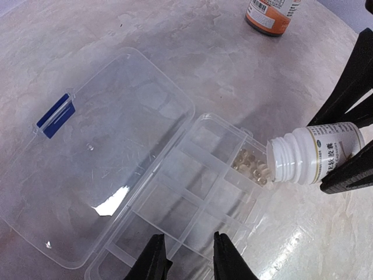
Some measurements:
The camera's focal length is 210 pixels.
### How far left/right, up/down and in/out from the fingertips is the tiny yellowish-white pills seen at <252, 166>?
1.8 in right, 0.4 in up, 2.1 in forward

### Along the approach vector, what's the offset from the TCP to the small white plastic bottle seen at <312, 153>?
roughly 0.6 in

### What's the image-vertical offset of the small white plastic bottle seen at <312, 153> from the gripper's line in the wrist camera?
1.6 in up

### Side offset from my fingertips to the small white plastic bottle seen at <312, 153>?
2.4 in right

